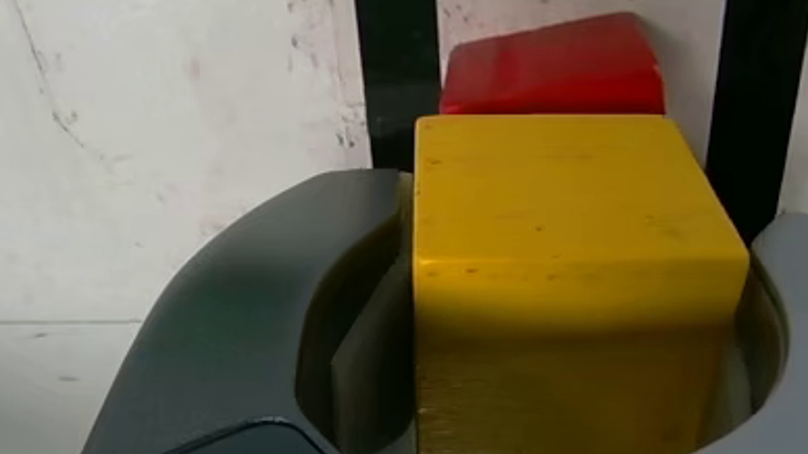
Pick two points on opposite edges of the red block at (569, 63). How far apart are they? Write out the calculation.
Real size ≈ 4.2 cm
Opposite edges: (448, 63), (657, 63)
Size in the image = 657 − 448 = 209 px
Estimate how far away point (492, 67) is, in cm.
15.8
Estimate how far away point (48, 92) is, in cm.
19.7
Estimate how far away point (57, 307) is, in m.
0.23
